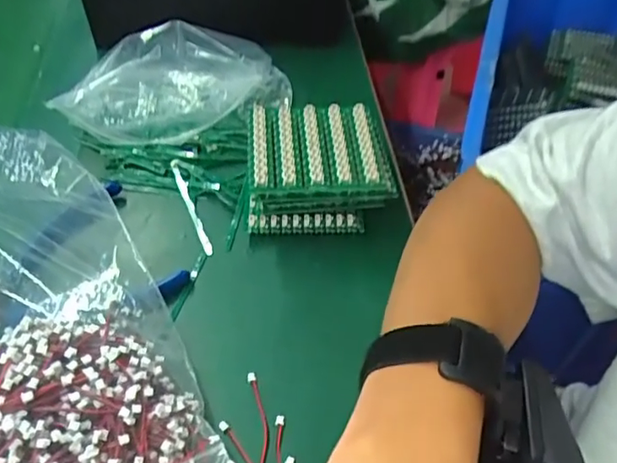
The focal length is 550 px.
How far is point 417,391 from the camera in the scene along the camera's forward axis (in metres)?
0.23

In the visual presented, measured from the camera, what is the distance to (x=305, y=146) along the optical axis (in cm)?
37.9

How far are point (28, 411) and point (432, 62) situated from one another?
1.40 metres

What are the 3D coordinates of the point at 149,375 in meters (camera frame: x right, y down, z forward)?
(-0.083, 0.075, 0.291)

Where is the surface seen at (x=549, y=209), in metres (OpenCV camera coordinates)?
(0.131, -0.012, 0.298)

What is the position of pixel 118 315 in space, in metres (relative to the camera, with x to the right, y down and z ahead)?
(-0.111, 0.049, 0.327)

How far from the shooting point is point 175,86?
0.47 metres

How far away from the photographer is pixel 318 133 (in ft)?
1.27

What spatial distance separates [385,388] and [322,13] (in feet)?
1.76

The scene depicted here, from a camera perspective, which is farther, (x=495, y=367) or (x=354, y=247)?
(x=354, y=247)

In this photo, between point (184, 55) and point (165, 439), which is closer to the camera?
point (165, 439)

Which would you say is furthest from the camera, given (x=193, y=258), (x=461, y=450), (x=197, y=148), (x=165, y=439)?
(x=197, y=148)

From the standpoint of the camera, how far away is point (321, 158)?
0.37 m

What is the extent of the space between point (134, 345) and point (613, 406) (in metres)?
0.28

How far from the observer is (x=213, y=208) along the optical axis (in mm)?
406

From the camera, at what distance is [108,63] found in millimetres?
445

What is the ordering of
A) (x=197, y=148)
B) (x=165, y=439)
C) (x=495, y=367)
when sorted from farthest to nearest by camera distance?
(x=197, y=148) > (x=165, y=439) > (x=495, y=367)

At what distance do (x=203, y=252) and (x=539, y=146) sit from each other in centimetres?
22.3

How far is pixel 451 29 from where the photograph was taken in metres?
1.16

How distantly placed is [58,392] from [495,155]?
26.6 cm

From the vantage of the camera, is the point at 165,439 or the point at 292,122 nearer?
the point at 165,439

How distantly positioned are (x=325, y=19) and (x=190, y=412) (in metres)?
0.52

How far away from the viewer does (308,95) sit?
2.243ft
